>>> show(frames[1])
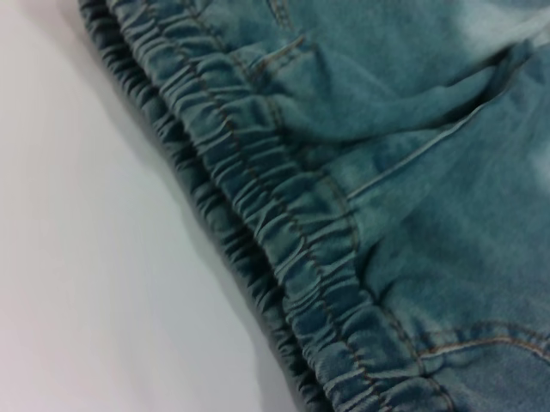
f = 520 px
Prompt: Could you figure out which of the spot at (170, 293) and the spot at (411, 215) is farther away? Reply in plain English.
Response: For the spot at (170, 293) versus the spot at (411, 215), the deeper object is the spot at (411, 215).

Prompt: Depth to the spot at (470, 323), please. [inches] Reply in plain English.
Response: From where the picture was taken, the spot at (470, 323) is about 9.8 inches away.

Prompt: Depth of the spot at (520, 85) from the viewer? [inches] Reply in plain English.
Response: From the viewpoint of this photo, the spot at (520, 85) is 12.6 inches away.

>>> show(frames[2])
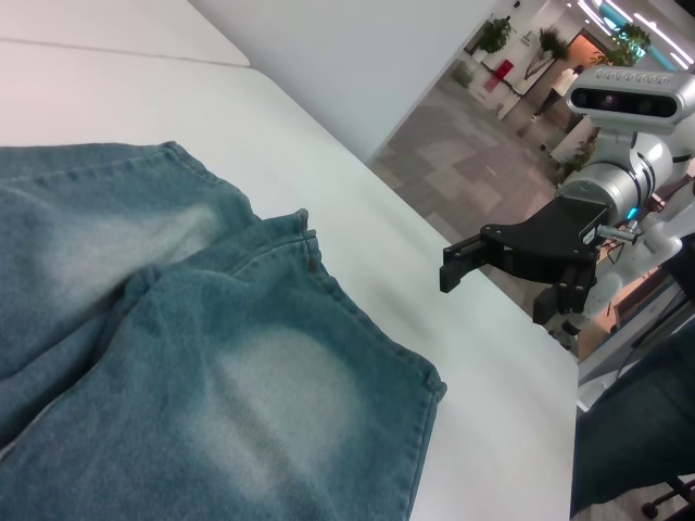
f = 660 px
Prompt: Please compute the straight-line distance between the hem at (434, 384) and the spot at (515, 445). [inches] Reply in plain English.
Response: In the real scene, the hem at (434, 384) and the spot at (515, 445) are separated by 4.0 inches, point to point.

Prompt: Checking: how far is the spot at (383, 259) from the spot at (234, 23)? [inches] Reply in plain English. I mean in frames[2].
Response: Between the spot at (383, 259) and the spot at (234, 23), the distance is 19.0 inches.

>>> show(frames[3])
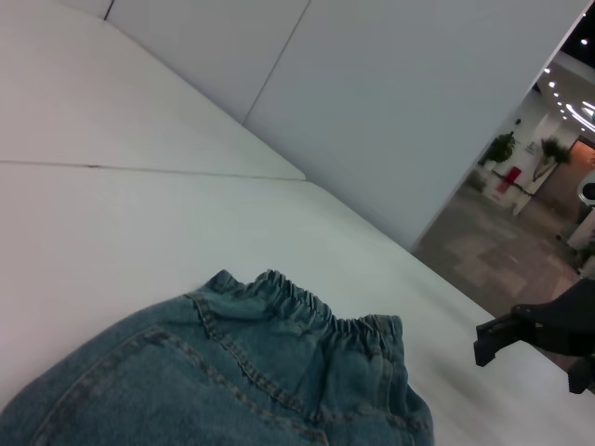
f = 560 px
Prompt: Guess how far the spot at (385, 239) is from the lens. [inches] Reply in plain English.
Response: The depth of the spot at (385, 239) is 34.5 inches.

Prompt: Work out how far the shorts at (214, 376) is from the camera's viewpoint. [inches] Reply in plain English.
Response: Along the camera's viewing axis, the shorts at (214, 376) are 13.3 inches out.

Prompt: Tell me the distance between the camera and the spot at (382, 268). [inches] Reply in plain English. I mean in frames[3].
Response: From the lens, the spot at (382, 268) is about 29.2 inches away.

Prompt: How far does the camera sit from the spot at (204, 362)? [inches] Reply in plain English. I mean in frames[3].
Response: Relative to the camera, the spot at (204, 362) sits at a depth of 13.6 inches.

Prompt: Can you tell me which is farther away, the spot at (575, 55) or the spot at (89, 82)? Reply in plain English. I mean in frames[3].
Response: Of the pair the spot at (575, 55) and the spot at (89, 82), the one farther out is the spot at (575, 55).

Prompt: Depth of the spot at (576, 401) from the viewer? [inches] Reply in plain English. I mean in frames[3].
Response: The camera sees the spot at (576, 401) at a depth of 27.2 inches.

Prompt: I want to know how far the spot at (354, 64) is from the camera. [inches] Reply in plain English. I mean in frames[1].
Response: The spot at (354, 64) sits 11.4 inches from the camera.

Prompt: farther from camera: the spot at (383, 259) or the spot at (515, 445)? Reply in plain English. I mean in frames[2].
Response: Between the spot at (515, 445) and the spot at (383, 259), the one that lies farther from the camera is the spot at (383, 259).

